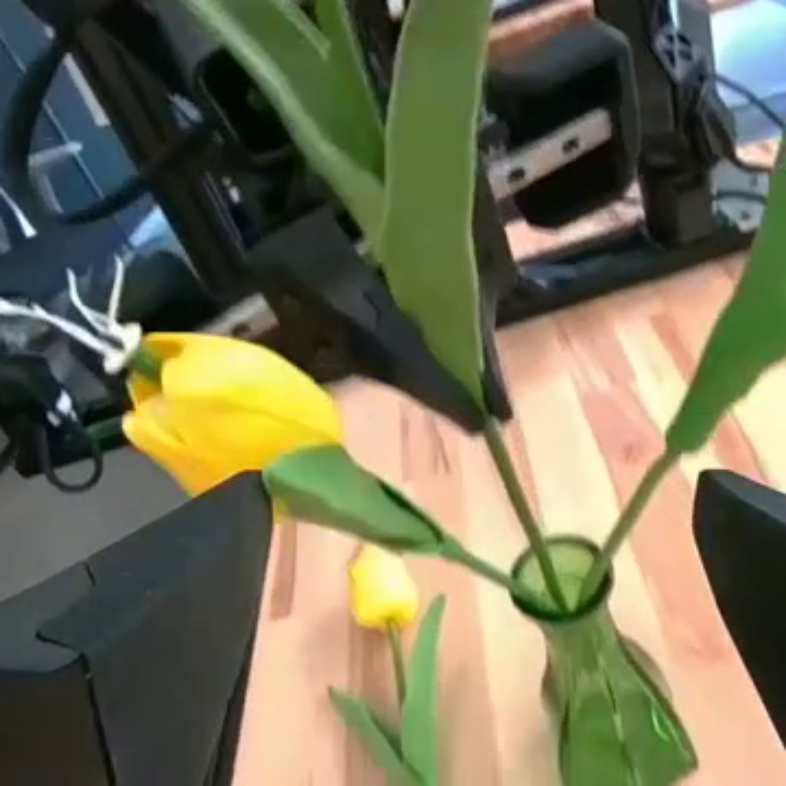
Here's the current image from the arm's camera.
If the end effector should aim straight at the green vase, what in-plane move is needed?

6.5 cm to the right, then 17.3 cm down

Is 14 cm more than the distance from the fingertips to the yellow bud near column 380, row 581?

No

Determine the vertical component, in the gripper camera image, of the thin green tulip stem near column 396, row 634's offset from the gripper's pointing line.

21.2 cm down

How far does the hand need to go straight ahead to be even with the thin green tulip stem near column 396, row 634?

Approximately 22.4 cm

How far is the thin green tulip stem near column 396, row 634 displaced sideways from the gripper fingers?

3.1 cm to the left

I'd like the distance from the camera to the green vase.

Approximately 27.9 cm

